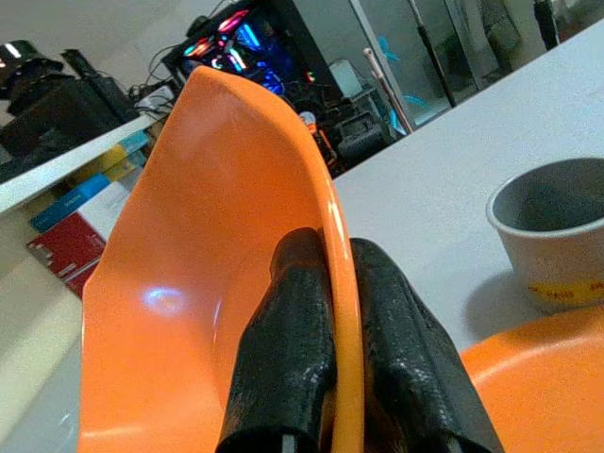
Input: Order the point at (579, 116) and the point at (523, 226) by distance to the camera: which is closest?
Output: the point at (523, 226)
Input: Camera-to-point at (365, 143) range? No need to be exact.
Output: 79 centimeters
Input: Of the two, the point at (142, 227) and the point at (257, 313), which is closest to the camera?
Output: the point at (257, 313)
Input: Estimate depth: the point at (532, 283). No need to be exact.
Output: 23 centimeters
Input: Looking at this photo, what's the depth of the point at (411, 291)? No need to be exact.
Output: 7 centimeters
